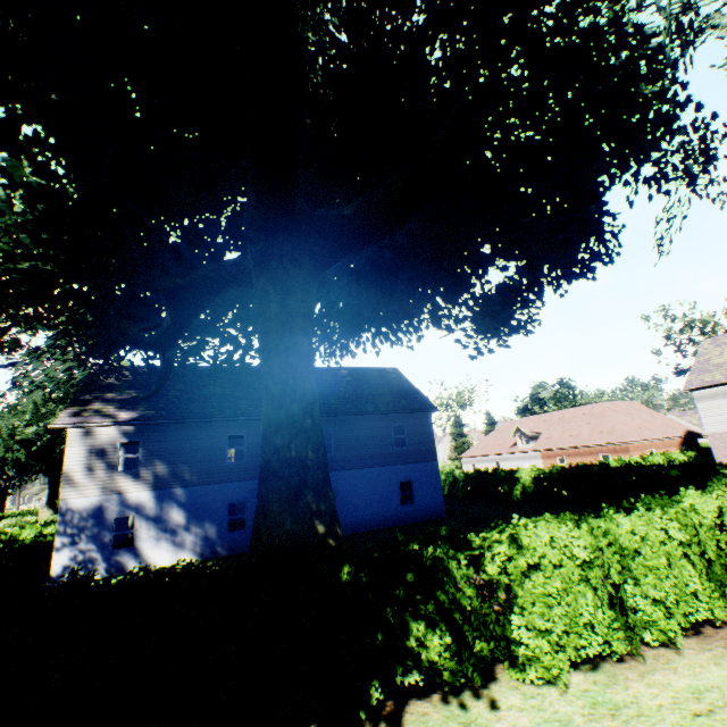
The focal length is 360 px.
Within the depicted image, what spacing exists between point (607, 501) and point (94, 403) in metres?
29.9

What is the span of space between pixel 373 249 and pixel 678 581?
12.7 m

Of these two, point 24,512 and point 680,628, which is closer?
point 680,628

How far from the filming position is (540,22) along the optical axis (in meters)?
9.27

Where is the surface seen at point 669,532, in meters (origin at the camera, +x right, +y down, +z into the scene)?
(6.14, 3.38, 7.29)

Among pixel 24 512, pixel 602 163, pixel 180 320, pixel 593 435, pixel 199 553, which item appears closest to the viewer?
pixel 602 163

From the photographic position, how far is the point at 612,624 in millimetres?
6230

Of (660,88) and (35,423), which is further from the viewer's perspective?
(35,423)

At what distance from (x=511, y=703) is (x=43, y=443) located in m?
65.9

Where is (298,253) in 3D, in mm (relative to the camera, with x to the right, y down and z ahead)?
(-1772, -2973, 9859)

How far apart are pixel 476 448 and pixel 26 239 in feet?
174

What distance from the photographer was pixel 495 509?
80.0 ft

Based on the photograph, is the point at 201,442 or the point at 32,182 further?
the point at 201,442

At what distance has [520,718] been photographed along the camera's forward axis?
17.2 feet

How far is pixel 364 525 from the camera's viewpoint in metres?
21.2

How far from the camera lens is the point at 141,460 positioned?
18109 mm

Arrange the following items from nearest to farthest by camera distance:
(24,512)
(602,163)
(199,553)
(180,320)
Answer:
1. (602,163)
2. (180,320)
3. (199,553)
4. (24,512)

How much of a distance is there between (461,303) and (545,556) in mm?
7706

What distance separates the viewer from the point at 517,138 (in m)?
12.8

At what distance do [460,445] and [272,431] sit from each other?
52142 millimetres

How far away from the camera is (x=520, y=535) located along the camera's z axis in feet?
22.5

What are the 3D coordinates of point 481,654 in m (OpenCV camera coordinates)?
(2.11, 5.22, 6.52)

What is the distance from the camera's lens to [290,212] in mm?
9258
